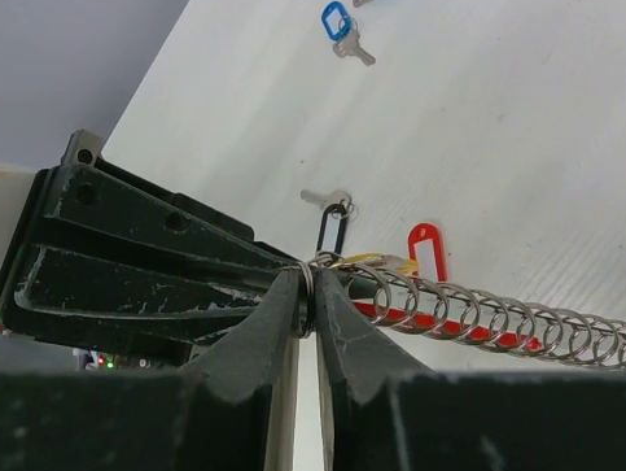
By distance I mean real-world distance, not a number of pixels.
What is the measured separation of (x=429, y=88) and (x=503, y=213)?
112 millimetres

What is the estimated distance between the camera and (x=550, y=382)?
3.4 cm

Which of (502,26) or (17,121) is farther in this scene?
(17,121)

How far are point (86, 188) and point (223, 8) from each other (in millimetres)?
470

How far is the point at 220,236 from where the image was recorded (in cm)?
18.5

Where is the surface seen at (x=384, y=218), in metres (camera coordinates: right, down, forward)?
(0.050, -0.012, 0.354)

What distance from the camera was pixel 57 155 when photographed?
713 millimetres

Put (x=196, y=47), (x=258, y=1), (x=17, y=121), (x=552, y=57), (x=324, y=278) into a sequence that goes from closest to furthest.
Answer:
(x=324, y=278), (x=552, y=57), (x=258, y=1), (x=196, y=47), (x=17, y=121)

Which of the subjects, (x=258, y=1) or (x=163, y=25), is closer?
(x=258, y=1)

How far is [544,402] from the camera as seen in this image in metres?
0.03

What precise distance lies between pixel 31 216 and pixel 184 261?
0.06 m

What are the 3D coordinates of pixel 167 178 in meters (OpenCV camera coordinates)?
(-0.159, -0.063, 0.553)

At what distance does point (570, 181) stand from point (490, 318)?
5.08 inches

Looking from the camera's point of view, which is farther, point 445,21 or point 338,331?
point 445,21

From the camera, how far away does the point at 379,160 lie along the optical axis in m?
0.37

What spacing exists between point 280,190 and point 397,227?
124mm

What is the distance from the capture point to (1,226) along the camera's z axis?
0.568 ft

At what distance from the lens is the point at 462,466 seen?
31 mm

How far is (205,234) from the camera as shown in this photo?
0.604 ft

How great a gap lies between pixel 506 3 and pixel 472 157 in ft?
0.36

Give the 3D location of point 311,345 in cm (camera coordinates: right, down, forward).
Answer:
(-0.1, 7.9, 36.7)

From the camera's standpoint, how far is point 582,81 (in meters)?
0.29

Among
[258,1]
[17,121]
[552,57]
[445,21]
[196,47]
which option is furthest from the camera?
[17,121]
